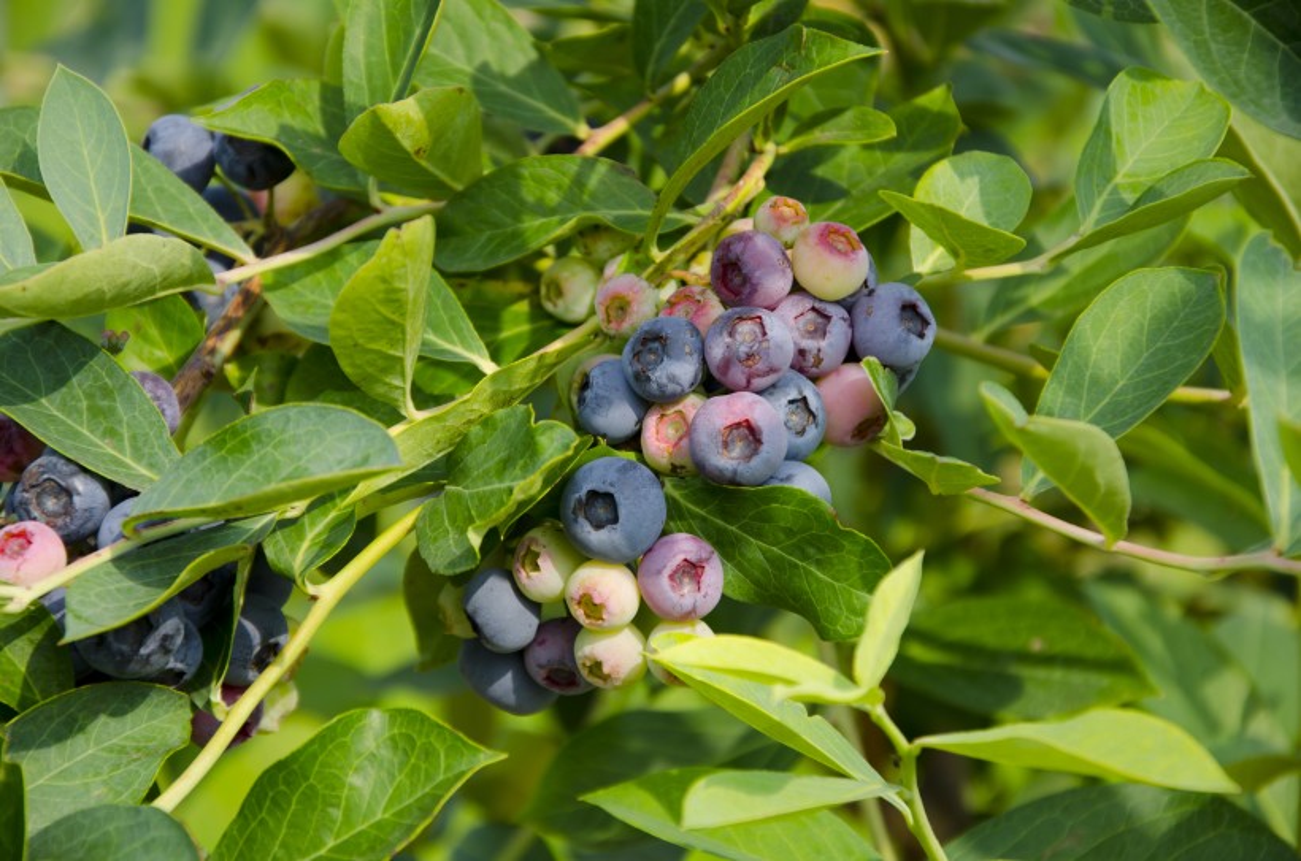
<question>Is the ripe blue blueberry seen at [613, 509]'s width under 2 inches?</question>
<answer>yes</answer>
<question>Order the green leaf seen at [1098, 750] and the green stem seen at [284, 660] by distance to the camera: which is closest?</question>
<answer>the green leaf</answer>
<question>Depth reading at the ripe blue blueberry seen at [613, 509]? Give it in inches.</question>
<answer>12 inches</answer>
